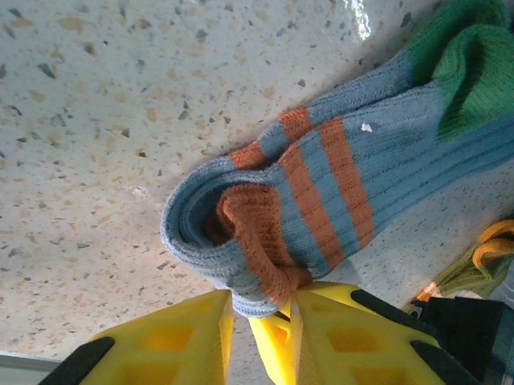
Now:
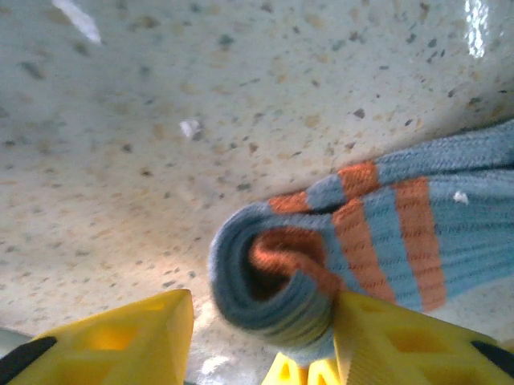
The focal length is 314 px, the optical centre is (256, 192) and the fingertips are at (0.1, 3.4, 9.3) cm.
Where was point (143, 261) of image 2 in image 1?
[139, 245]
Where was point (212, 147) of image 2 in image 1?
[195, 124]
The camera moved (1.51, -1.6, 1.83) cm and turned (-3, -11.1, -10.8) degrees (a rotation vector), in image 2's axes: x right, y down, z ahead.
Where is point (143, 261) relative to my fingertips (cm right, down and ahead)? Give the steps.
Match in image 1: (139, 245)
Lens distortion: small
Without the rotation = (139, 245) rotated by (3, 11.1, 10.8) degrees = (199, 210)
Shift in x = 199 - 143 = 56 px
Pixels from centre = 199 - 256 = -57 px
Depth = (focal length · move right - pixels from centre · move ahead) / shift = (314 · 1.51 - (-57) · 1.83) / 56 = (474.14 - (-104.31)) / 56 = 578.45 / 56 = 10.3 cm
Right of the camera = (x - centre x) · depth / focal length = (143 - 256) · 10.3 / 314 = -3.7 cm
Down from the camera = (y - centre y) · depth / focal length = (261 - 192) · 10.3 / 314 = 2.3 cm
Offset = (right, down, depth) - fingertips = (-3.7, 2.3, 10.3) - (0.1, 3.4, 9.3) = (-3.8, -1.1, 1.0) cm
Between the fingers? maybe
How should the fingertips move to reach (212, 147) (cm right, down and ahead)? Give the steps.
Match in image 1: (195, 124)
Lens distortion: small
Without the rotation = (195, 124) rotated by (3, 11.1, 10.8) degrees = (271, 103)
Shift in x = 271 - 212 = 59 px
Pixels from centre = 271 - 256 = 15 px
Depth = (focal length · move right - pixels from centre · move ahead) / shift = (314 · 1.51 - 15 · 1.83) / 59 = (474.14 - 27.45) / 59 = 446.69 / 59 = 7.6 cm
Right of the camera = (x - centre x) · depth / focal length = (212 - 256) · 7.6 / 314 = -1.1 cm
Down from the camera = (y - centre y) · depth / focal length = (147 - 192) · 7.6 / 314 = -1.1 cm
Offset = (right, down, depth) - fingertips = (-1.1, -1.1, 7.6) - (0.1, 3.4, 9.3) = (-1.2, -4.5, -1.7) cm
Between the fingers? no
